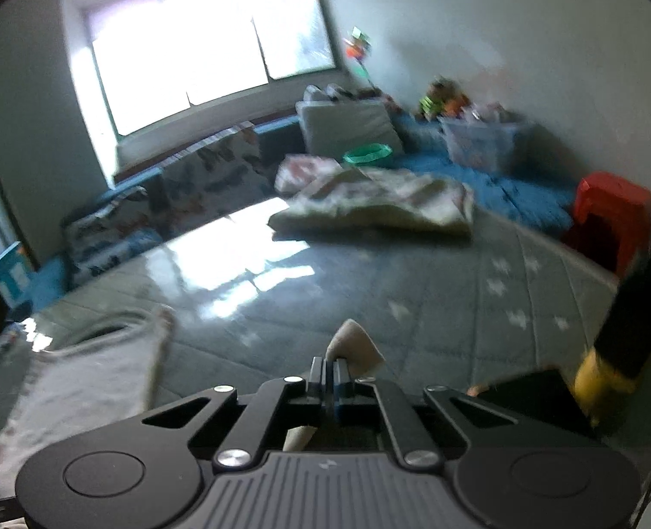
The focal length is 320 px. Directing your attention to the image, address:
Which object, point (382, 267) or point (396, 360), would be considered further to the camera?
point (382, 267)

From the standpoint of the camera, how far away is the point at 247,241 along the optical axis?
1.556 ft

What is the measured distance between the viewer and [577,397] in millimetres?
143

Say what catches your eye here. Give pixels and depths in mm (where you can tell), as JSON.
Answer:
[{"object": "dark phone", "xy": [538, 398], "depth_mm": 150}, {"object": "red stool", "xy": [612, 213]}]

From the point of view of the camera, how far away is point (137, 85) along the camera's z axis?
2.000 metres

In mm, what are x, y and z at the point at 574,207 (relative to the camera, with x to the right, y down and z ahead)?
(872, -221, 866)

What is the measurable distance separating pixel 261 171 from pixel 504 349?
1705mm

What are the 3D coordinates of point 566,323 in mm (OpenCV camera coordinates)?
(198, 44, 204)

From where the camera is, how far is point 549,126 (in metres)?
1.073

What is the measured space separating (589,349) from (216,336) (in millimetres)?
333

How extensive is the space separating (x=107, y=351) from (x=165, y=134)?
2346 mm

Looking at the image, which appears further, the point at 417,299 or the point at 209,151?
the point at 209,151

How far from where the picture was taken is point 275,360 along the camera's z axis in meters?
0.254

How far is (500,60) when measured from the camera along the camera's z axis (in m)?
1.138

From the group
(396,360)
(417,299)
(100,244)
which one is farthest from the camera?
(100,244)

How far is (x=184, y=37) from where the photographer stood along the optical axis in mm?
1966

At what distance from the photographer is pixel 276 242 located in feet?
1.460

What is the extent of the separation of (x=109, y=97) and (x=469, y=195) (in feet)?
9.256
